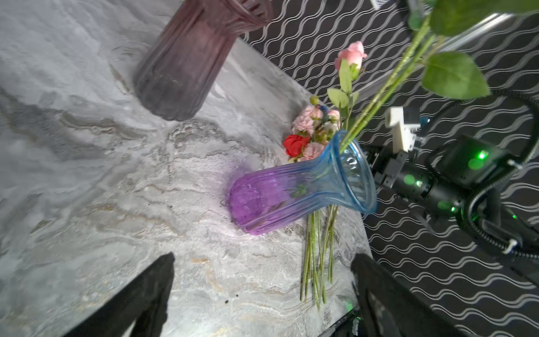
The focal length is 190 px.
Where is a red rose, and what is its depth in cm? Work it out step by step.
Location: (294, 142)
Edges: (287, 154), (300, 136)
Apparent span = sqrt((300 - 287)**2 + (154 - 136)**2) = 22 px
Real span ~ 5.9 cm
Distance from the camera = focal length * real span / apparent span = 190 * 5.9 / 22 = 51.0 cm
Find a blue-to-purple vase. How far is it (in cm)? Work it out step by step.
Location: (278, 194)
Edges: (229, 195), (369, 169)
Apparent span = sqrt((369 - 229)**2 + (195 - 169)**2) = 142 px
Real span ~ 22.0 cm
Distance from the camera = focal length * real span / apparent span = 190 * 22.0 / 142 = 29.4 cm
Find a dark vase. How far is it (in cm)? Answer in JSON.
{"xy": [180, 66], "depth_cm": 24.0}
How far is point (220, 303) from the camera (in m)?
0.277
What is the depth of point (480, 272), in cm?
53.3
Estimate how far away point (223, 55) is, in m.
0.244
